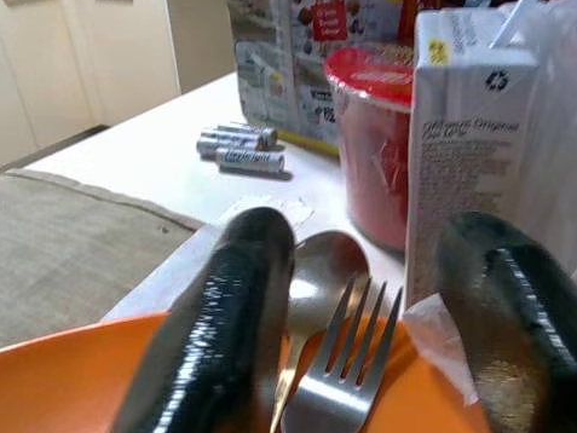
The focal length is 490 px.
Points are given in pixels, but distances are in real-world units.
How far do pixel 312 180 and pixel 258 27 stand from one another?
0.114 metres

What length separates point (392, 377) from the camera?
16.6cm

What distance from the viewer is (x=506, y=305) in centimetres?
7.2

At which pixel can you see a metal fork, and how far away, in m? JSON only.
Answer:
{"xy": [333, 396], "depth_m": 0.161}

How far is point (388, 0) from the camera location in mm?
264

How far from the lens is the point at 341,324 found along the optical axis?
0.600ft

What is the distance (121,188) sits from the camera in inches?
12.30

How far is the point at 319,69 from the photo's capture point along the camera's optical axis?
0.303 meters

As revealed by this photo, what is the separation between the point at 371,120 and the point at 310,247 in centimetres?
6.4

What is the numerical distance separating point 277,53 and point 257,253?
0.267 metres

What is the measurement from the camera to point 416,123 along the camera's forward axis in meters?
0.136

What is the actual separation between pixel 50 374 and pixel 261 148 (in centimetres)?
20.3

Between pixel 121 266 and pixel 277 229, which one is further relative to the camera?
pixel 121 266

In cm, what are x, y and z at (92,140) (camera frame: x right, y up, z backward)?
(-14.8, 5.8, -37.9)

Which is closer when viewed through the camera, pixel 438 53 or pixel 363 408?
pixel 438 53

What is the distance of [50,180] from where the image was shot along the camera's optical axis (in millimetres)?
322

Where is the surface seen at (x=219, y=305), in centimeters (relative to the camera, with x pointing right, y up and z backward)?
(-0.9, -1.2, -6.9)

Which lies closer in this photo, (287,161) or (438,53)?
(438,53)
